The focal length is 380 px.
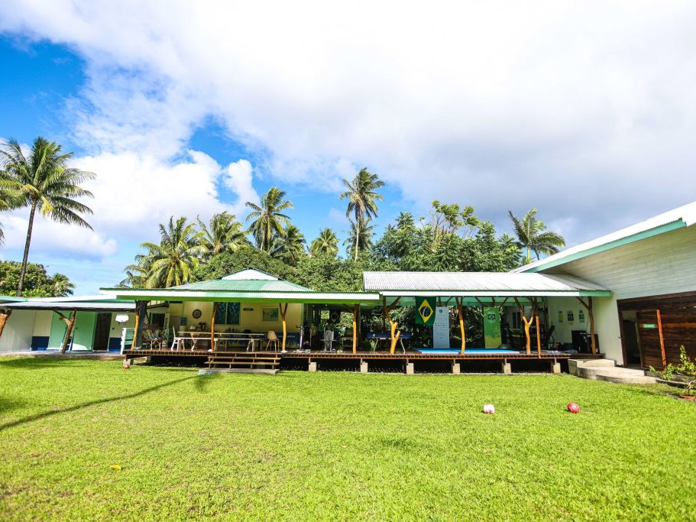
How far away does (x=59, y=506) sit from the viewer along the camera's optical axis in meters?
3.39

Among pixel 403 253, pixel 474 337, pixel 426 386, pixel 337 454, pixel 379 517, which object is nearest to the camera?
pixel 379 517

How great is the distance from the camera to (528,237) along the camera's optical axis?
3157 centimetres

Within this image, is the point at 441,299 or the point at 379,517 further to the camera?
the point at 441,299

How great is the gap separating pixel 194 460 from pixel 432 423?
3.56 meters

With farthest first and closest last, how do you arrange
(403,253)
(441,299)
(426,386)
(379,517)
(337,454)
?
(403,253), (441,299), (426,386), (337,454), (379,517)

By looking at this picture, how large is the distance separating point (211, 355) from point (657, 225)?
46.6 ft

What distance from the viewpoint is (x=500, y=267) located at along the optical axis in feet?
76.7

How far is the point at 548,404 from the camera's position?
7.45 m

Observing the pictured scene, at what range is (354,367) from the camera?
14005 millimetres

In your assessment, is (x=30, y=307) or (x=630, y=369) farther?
(x=30, y=307)

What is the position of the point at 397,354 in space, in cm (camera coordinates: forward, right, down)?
(1289, 170, 318)

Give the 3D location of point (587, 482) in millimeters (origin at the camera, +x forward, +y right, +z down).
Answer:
(3751, 2418, 2241)

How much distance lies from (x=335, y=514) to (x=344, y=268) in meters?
21.6

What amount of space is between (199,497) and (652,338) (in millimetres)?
12818

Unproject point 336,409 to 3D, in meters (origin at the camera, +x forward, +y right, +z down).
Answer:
(7.15, -0.21, 2.79)

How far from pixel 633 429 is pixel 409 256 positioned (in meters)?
19.3

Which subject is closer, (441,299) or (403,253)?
(441,299)

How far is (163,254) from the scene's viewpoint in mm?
31996

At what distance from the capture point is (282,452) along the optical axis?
478 cm

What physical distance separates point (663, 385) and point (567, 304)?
21.9 feet

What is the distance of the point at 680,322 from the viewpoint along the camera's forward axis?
1010 cm

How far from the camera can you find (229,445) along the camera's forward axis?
16.4ft
